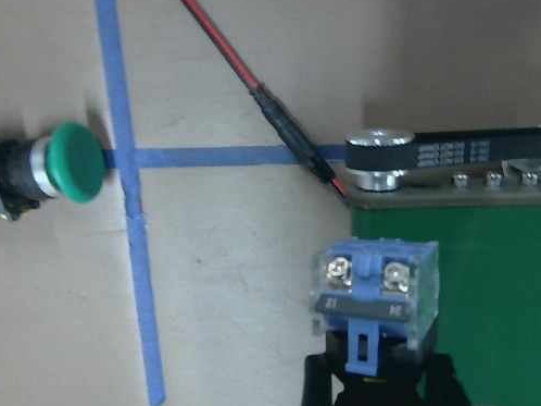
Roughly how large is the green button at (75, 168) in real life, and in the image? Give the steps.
Actual size ≈ 3.7 cm
Edges: (75, 123), (75, 200)
Size in pixels = 200 - 123 = 77 px
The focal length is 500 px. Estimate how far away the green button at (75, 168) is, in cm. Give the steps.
Distance from the camera = focal length × actual size / size in pixels = 500 × 3.7 / 77 = 24.0 cm
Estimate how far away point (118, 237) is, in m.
0.27
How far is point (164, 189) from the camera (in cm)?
26.5
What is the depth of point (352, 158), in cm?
19.7
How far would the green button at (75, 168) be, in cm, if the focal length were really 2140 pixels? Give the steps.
Distance from the camera = focal length × actual size / size in pixels = 2140 × 3.7 / 77 = 102.8 cm
